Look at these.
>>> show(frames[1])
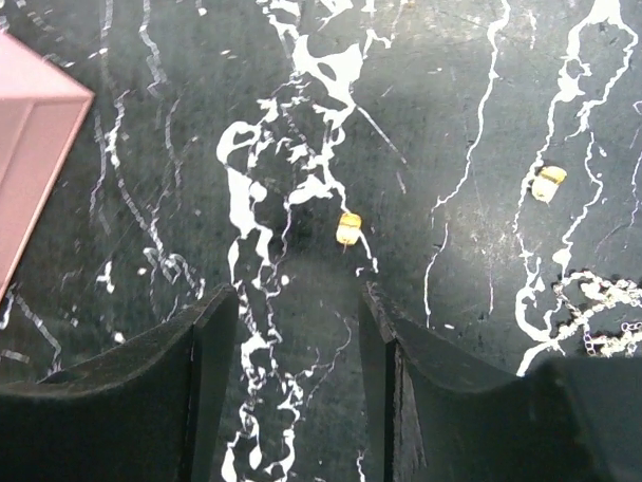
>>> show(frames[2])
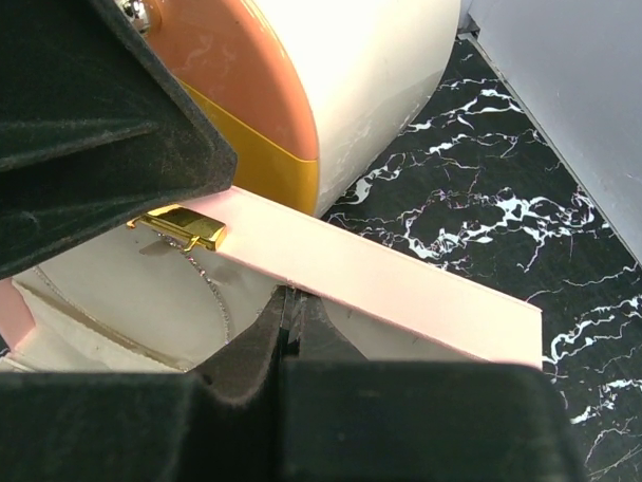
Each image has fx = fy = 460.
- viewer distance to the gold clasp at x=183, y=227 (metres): 0.14
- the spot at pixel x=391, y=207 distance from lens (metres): 0.45
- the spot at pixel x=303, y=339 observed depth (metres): 0.09
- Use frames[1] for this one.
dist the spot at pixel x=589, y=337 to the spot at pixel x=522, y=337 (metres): 0.03
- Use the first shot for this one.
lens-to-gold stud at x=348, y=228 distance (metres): 0.20
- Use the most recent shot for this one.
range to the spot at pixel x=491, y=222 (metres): 0.45
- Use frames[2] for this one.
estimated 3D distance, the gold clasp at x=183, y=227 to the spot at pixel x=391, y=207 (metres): 0.33
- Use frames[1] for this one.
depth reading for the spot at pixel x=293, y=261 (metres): 0.21
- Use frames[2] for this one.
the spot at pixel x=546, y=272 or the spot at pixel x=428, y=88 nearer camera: spot at pixel x=428, y=88
